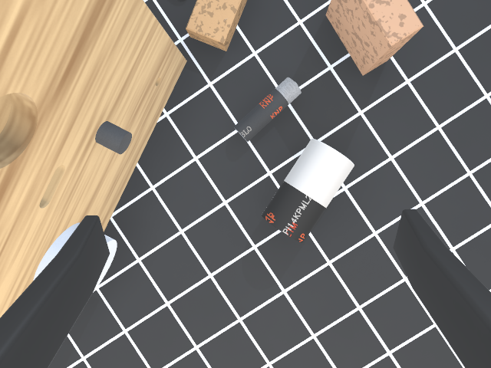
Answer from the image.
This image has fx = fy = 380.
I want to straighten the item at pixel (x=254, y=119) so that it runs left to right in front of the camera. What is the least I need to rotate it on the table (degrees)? 42
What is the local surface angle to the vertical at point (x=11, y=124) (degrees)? 88
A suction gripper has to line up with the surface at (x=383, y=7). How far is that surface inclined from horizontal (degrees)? 0
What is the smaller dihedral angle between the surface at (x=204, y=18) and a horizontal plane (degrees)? 0
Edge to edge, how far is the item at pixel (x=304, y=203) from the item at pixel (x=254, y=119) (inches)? 1.1
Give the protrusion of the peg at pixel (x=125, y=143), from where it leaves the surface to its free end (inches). 0.5
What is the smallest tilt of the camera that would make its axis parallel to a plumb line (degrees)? 4
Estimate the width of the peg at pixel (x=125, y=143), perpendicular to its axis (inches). 0.5
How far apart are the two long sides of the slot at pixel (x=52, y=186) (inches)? 0.3
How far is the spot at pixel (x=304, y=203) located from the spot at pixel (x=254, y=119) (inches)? 2.6
